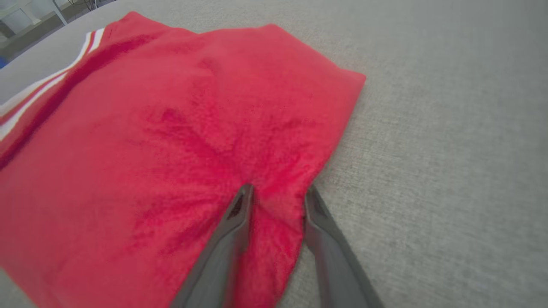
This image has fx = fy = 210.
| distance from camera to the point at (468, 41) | 11.4 cm |
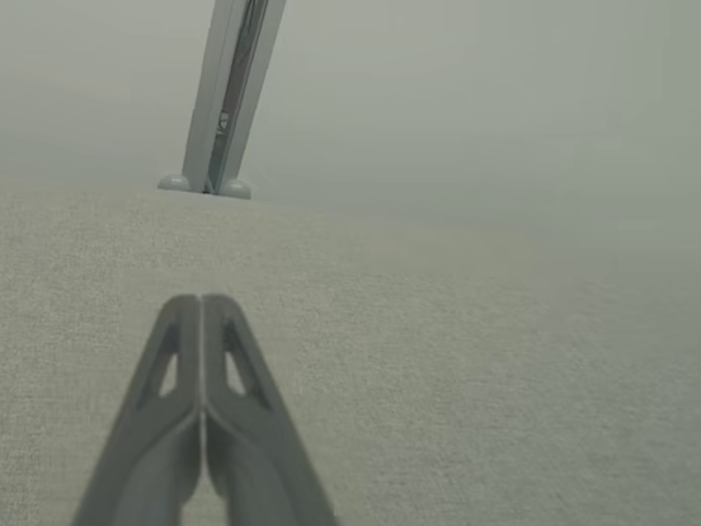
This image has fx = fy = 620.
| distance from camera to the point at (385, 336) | 35.1 cm |
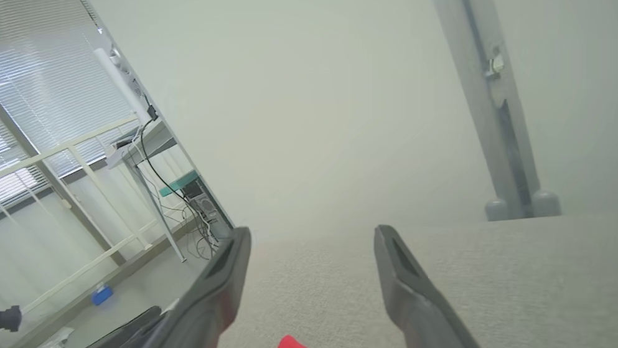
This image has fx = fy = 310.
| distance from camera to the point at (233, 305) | 8.1 cm |
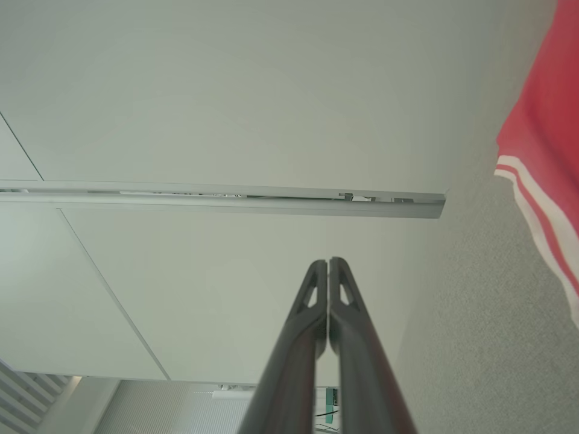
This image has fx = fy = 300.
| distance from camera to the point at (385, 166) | 66.5 cm |
